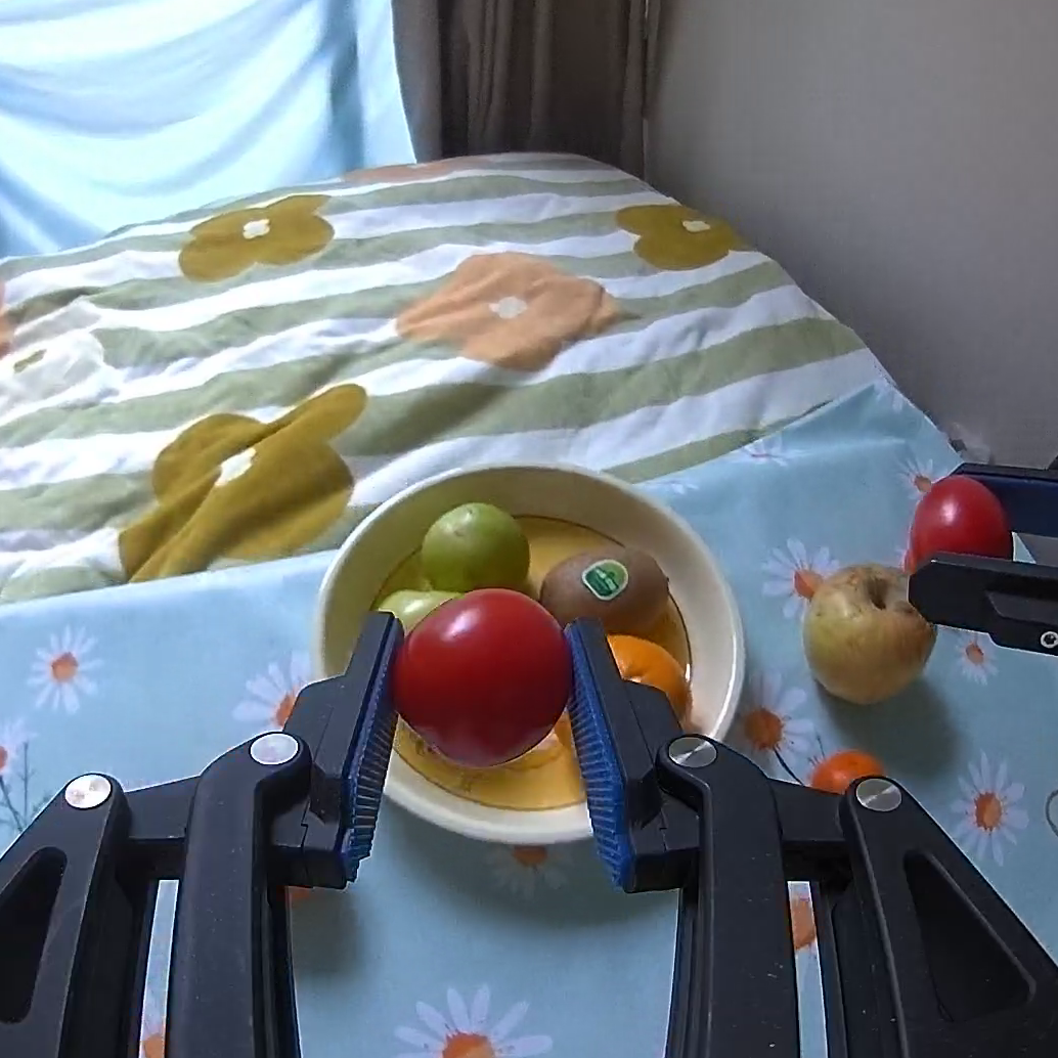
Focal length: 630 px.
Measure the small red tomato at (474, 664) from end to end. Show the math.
True size: about 2.9 cm
Opposite edges: (426, 616), (545, 735)
Apparent size = sqrt((545 - 426)^2 + (735 - 616)^2) = 168 px
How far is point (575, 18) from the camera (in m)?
1.124
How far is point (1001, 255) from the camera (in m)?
0.612
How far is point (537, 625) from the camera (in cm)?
10.7
